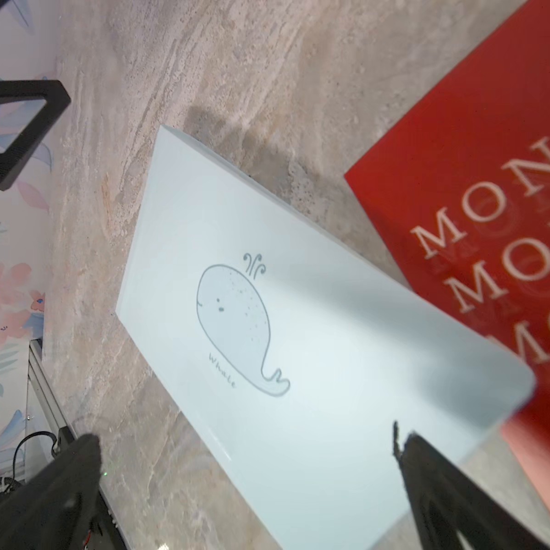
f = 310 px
Compute the lateral displacement of the red card from the center of the fingertips. A rough figure will do.
Answer: 90 millimetres right, more or less.
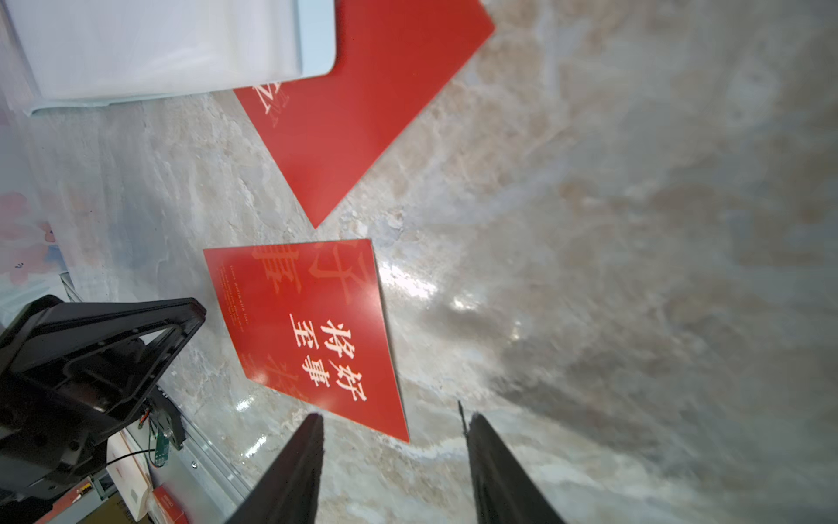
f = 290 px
Compute the lateral displacement of the red card seen at (298, 293) from the center of the fingertips. A rough figure will do.
Answer: 55 millimetres left, more or less.
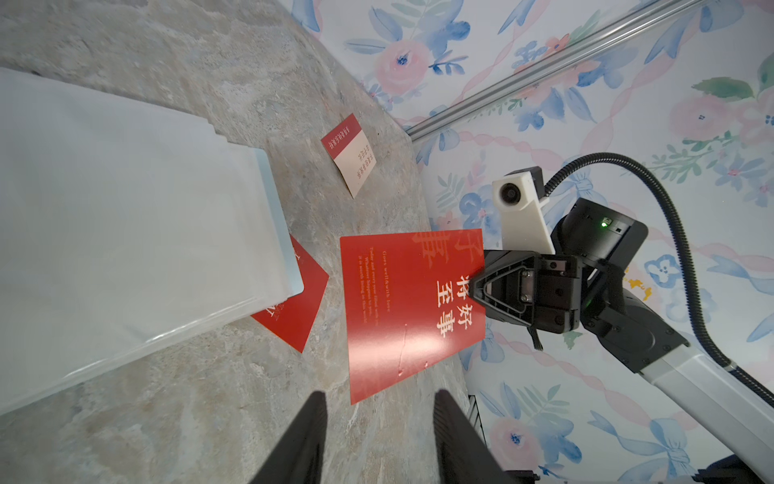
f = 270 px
Compute the lateral displacement of the cream-and-red card seen at (348, 147) from the center of the fingertips. A rough figure will do.
Answer: 54 millimetres left, more or less.
